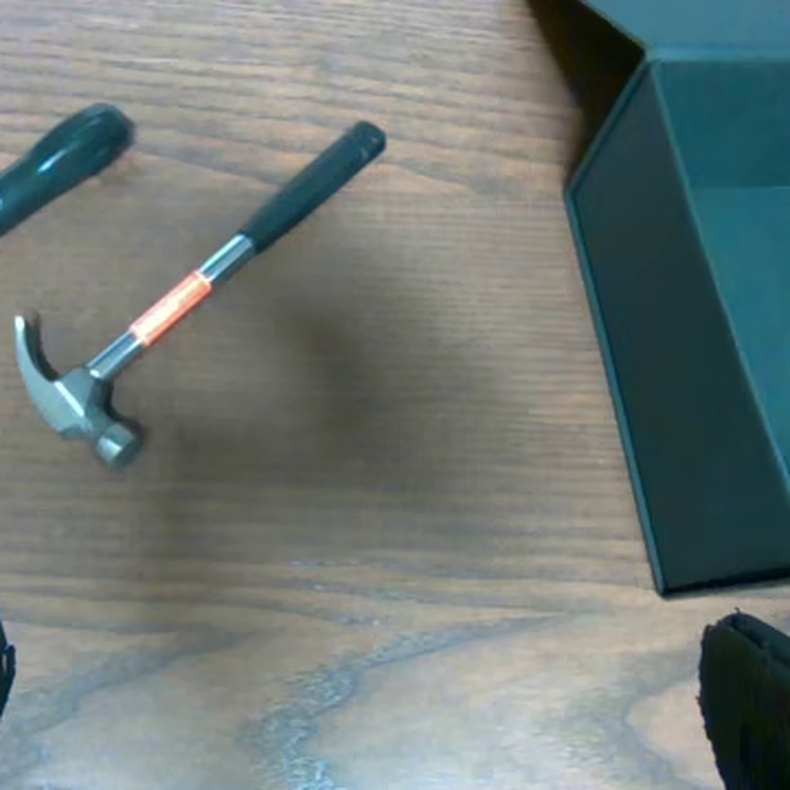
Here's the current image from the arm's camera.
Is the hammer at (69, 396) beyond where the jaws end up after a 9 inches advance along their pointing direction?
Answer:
no
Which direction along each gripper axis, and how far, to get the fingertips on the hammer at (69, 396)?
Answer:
102 millimetres left; 39 millimetres down; 155 millimetres forward
